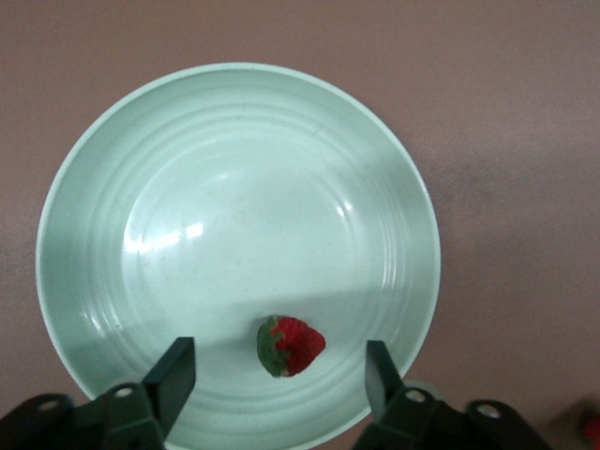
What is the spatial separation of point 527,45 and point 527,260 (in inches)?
4.99

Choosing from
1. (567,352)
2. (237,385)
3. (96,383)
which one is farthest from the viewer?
(567,352)

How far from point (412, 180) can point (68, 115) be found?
0.612 ft

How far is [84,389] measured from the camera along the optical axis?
0.175 metres

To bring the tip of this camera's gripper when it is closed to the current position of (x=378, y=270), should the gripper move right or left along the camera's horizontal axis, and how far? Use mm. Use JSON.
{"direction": "right", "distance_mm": 52}

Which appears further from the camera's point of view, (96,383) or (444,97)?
(444,97)

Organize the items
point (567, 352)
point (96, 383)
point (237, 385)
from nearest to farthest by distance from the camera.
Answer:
point (96, 383) < point (237, 385) < point (567, 352)

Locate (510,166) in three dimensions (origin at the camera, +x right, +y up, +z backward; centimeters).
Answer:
(12.3, 3.7, -21.3)

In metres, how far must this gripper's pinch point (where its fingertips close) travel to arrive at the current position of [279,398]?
0.047

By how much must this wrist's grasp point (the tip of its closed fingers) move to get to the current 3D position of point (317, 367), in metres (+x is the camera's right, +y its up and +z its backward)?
(0.018, -0.015, -0.038)

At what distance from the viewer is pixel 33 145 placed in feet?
0.640

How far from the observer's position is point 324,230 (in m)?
0.203

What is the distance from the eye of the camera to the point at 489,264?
0.215 metres

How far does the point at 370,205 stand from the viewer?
199 millimetres

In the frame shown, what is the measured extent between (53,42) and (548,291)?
12.44 inches

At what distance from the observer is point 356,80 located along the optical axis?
205 millimetres

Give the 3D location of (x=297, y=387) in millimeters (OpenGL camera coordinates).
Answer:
(-3, -88, -200)

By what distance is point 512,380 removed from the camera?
0.718 feet

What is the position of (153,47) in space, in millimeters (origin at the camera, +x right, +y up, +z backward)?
(-82, 99, -197)

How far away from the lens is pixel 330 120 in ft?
0.621

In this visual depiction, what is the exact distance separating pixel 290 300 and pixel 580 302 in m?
0.178

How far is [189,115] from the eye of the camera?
0.612 feet

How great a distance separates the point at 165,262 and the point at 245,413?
0.093 meters

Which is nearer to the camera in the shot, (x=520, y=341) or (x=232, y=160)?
(x=232, y=160)

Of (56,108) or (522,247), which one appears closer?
(56,108)

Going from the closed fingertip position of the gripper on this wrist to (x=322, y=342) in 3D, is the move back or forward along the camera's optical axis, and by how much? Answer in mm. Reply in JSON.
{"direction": "forward", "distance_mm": 29}

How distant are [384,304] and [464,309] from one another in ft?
0.179
